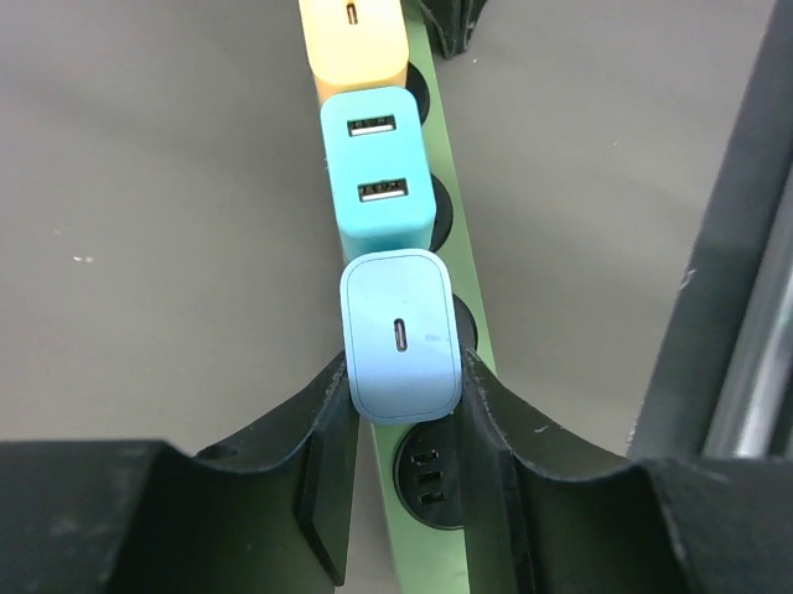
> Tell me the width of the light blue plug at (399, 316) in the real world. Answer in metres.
0.029 m
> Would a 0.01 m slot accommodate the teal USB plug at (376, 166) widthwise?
nope
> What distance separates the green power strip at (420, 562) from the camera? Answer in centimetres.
16.6 cm
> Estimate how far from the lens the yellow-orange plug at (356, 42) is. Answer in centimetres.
13.1 cm
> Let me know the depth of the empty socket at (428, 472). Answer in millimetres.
164 mm
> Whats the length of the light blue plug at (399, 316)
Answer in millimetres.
45 mm
